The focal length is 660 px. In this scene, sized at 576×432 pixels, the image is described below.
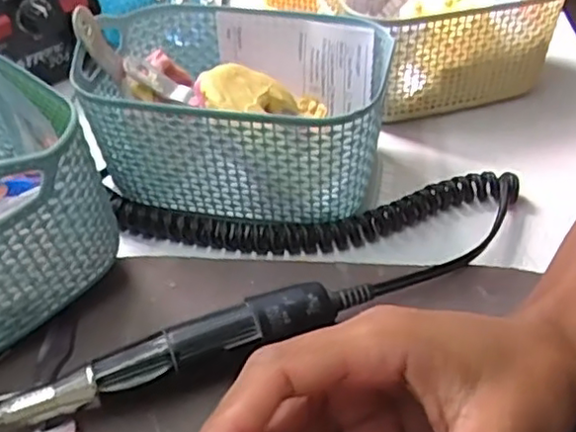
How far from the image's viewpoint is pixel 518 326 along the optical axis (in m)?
0.239

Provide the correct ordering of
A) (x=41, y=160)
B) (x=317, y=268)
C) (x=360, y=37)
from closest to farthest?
(x=41, y=160), (x=317, y=268), (x=360, y=37)

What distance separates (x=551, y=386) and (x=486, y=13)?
26.7 centimetres

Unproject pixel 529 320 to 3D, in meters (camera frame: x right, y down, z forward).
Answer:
(0.093, 0.040, 0.249)

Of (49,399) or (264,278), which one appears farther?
(264,278)

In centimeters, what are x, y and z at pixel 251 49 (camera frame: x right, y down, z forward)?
(-2.3, -10.8, 43.0)

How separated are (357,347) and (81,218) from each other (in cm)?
15.4

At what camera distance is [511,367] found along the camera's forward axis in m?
0.216

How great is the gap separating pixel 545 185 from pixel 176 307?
23.5 centimetres

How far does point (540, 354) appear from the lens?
227mm

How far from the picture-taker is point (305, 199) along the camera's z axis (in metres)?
0.357

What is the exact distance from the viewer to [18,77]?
0.335m

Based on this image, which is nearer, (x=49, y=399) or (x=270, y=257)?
(x=49, y=399)

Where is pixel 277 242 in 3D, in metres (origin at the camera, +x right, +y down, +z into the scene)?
(-0.006, 0.015, 0.366)

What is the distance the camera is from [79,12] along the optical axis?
1.193 feet

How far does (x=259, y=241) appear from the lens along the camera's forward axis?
1.199 feet

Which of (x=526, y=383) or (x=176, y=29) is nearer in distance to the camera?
(x=526, y=383)

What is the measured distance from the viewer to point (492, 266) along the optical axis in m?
0.342

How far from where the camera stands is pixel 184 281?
1.160 ft

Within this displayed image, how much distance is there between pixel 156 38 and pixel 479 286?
10.09 inches

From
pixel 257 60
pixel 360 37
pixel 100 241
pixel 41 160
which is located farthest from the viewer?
pixel 257 60

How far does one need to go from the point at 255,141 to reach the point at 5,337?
144 millimetres

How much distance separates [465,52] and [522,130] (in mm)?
75
